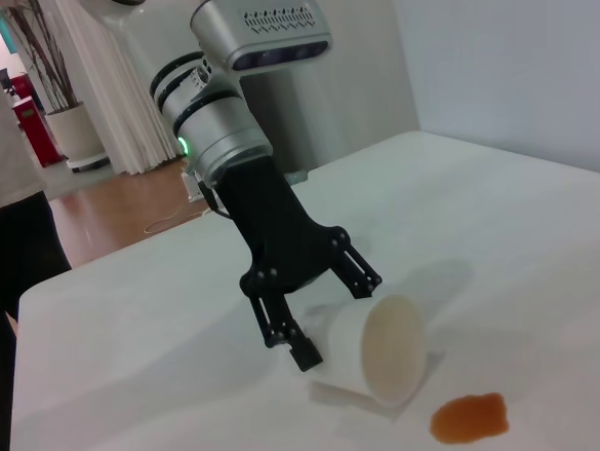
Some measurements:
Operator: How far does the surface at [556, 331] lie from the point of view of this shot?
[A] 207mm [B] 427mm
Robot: B
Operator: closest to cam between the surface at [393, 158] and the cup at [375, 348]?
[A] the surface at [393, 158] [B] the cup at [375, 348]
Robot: B
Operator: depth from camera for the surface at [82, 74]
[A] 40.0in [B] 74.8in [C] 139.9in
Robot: C
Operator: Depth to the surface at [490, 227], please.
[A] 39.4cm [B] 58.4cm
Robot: B
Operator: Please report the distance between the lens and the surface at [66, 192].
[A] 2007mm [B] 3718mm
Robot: B
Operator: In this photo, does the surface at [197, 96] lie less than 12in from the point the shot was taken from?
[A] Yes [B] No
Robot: B
